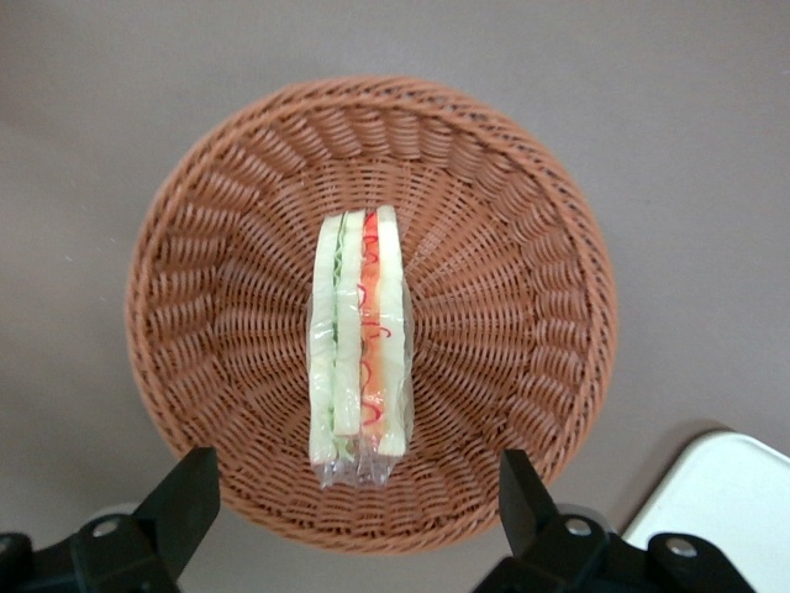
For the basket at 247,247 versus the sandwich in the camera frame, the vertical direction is up.
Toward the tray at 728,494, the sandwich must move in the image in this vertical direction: down.
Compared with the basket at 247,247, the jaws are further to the right in the image.
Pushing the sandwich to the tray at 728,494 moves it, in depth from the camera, farther
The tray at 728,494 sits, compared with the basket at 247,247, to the right in the photo.
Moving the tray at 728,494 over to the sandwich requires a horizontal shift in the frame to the left.
